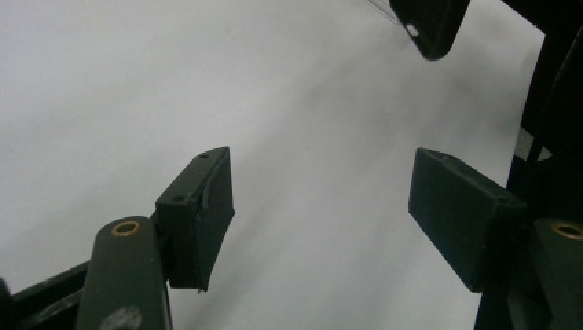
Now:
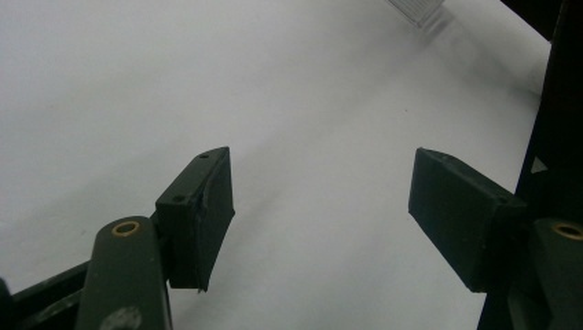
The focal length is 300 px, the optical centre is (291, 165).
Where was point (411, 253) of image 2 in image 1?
[403, 268]
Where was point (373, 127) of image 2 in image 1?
[357, 137]
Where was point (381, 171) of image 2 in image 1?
[368, 183]
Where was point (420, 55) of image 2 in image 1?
[402, 56]
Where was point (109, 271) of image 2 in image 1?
on the gripper
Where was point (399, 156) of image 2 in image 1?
[386, 165]
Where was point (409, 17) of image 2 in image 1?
[389, 16]
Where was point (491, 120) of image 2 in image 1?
[480, 116]
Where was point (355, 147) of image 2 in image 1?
[339, 161]
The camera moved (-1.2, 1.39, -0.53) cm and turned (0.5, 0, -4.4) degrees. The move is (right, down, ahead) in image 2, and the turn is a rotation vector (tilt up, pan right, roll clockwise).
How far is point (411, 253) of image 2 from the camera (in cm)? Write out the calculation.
In image 1: (403, 268)
Lens distortion: small
Without the rotation = (403, 268) rotated by (-0.5, 0, 4.4) degrees = (395, 279)
Parallax in y = 279 − 253 = 26 px
Pixels from centre = 279 − 165 = 114 px
Depth = (focal length × move down − pixels from centre × move ahead) / parallax = (300 × 1.39 − 114 × (-0.53)) / 26 = (417 − (-60.42)) / 26 = 477.42 / 26 = 18.4 cm
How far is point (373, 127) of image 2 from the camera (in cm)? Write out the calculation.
In image 1: (357, 137)
Lens distortion: small
Without the rotation = (357, 137) rotated by (-0.5, 0, 4.4) degrees = (359, 145)
Parallax in y = 145 − 127 = 18 px
Pixels from centre = 145 − 165 = -20 px
Depth = (focal length × move down − pixels from centre × move ahead) / parallax = (300 × 1.39 − (-20) × (-0.53)) / 18 = (417 − 10.6) / 18 = 406.4 / 18 = 22.6 cm
